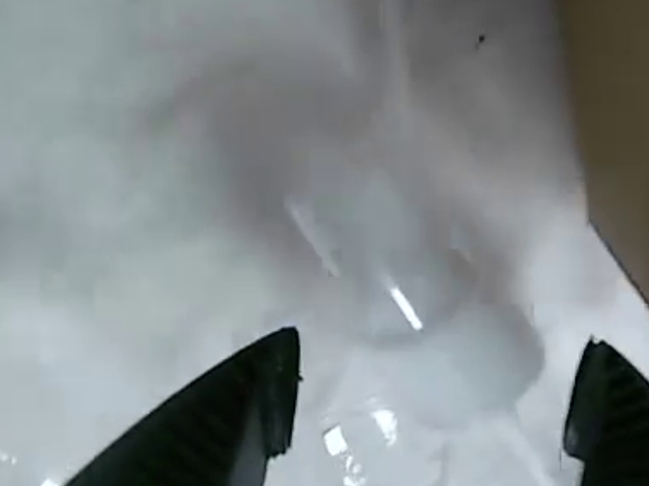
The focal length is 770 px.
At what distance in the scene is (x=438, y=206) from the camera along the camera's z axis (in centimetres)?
13.7

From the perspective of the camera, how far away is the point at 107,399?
14.9 cm

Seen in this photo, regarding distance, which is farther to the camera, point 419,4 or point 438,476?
point 438,476

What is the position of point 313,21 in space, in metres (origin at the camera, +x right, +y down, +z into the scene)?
(-0.002, -0.035, 0.126)

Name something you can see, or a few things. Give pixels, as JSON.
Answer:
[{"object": "clear bottle", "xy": [419, 337]}]

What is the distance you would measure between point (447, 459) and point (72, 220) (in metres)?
0.086

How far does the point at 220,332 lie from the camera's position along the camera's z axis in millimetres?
145

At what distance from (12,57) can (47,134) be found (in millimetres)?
13

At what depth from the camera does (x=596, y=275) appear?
0.142 metres

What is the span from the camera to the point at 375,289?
143 millimetres

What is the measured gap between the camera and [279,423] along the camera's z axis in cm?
12.6

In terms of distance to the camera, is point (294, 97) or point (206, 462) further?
point (294, 97)

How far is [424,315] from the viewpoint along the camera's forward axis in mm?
145

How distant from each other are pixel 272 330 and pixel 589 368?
0.058 meters

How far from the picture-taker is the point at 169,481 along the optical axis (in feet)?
0.325

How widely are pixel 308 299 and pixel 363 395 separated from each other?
0.024 m

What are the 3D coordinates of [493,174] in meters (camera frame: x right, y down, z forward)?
(0.030, -0.012, 0.135)
